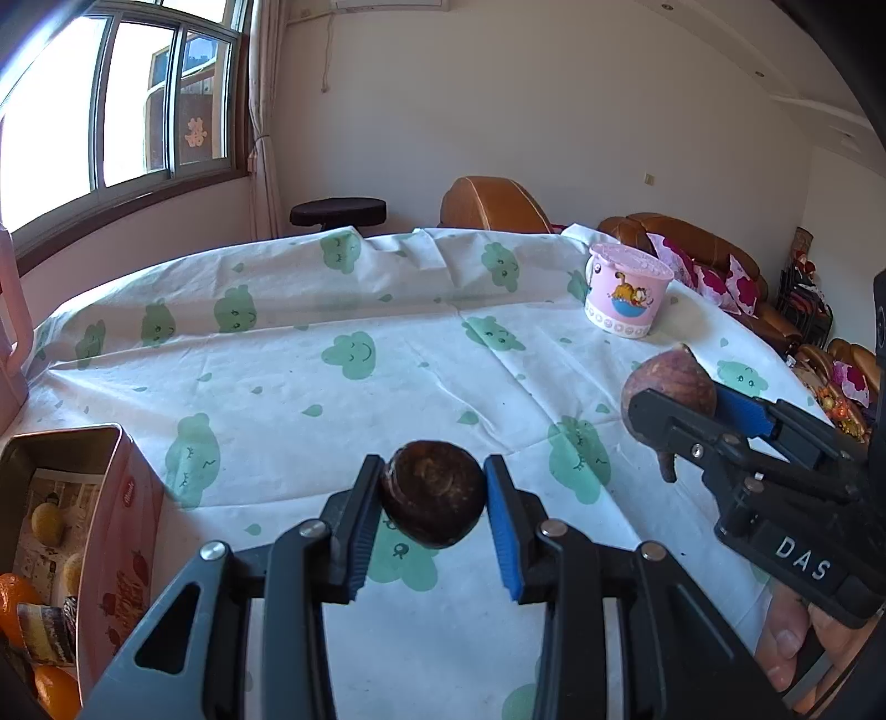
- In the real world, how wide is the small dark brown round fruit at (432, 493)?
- 1.4 inches
